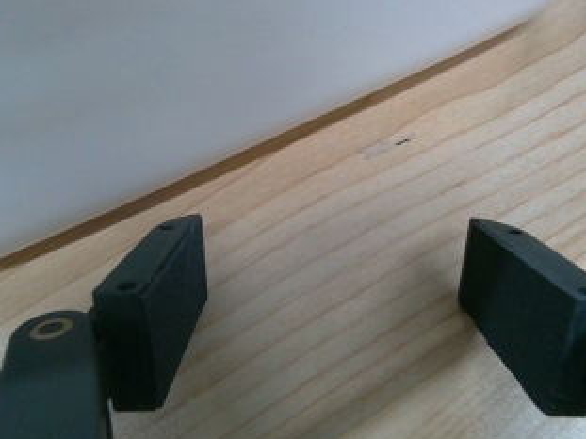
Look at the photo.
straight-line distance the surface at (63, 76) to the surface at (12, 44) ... 0.9 centimetres
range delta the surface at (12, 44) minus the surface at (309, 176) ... -5.7 centimetres
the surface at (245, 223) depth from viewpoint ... 11.7 centimetres
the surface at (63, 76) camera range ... 7.6 centimetres
